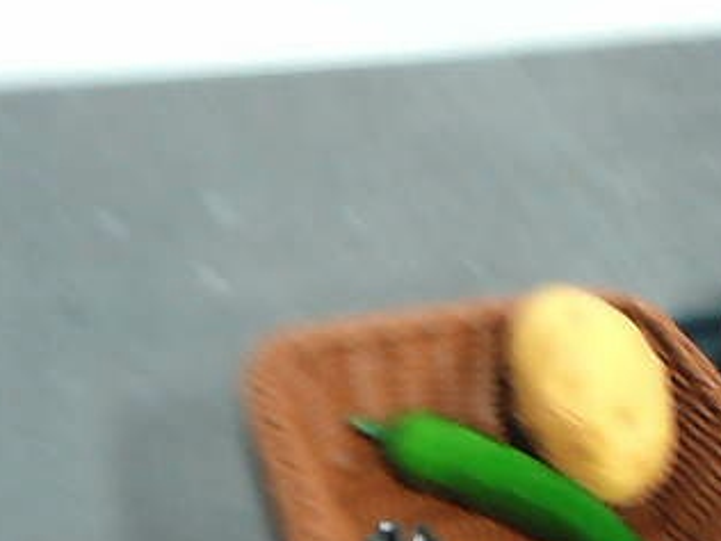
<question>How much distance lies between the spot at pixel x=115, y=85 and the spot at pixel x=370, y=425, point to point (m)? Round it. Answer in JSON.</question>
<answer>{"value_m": 0.43}</answer>
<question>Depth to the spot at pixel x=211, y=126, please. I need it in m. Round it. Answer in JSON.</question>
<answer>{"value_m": 0.74}</answer>
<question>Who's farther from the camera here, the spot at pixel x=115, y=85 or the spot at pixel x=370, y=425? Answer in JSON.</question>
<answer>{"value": "spot at pixel x=115, y=85"}</answer>
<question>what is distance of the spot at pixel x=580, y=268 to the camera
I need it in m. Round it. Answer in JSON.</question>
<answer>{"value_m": 0.61}</answer>
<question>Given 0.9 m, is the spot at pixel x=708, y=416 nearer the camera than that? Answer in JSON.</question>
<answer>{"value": true}</answer>
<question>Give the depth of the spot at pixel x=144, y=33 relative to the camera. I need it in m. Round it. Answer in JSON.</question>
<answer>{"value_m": 0.78}</answer>
